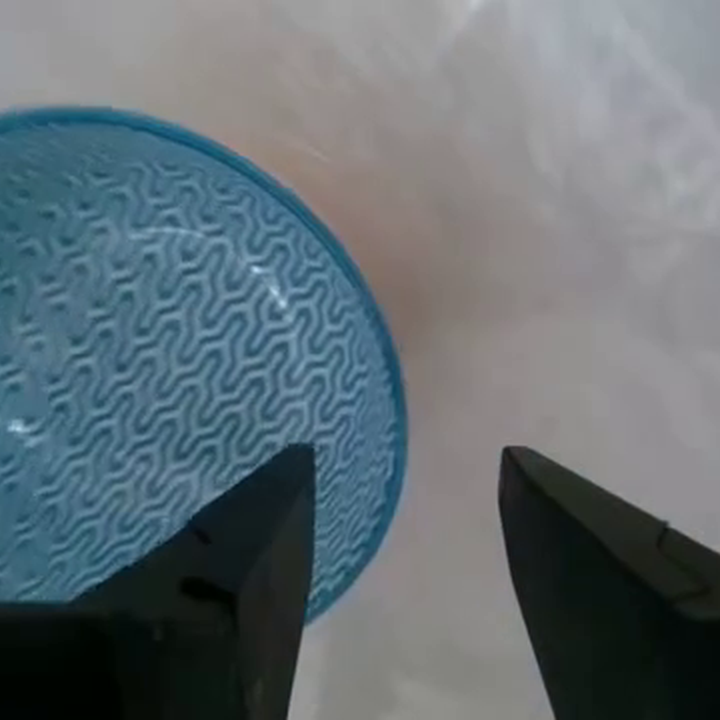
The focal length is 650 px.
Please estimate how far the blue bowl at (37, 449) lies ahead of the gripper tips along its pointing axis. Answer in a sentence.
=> The gripper's remaining advance to be level with the blue bowl at (37, 449) is 2.8 cm.
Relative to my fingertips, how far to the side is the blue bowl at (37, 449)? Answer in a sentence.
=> To line the gripper up with the blue bowl at (37, 449), it needs to move 7.6 cm left.
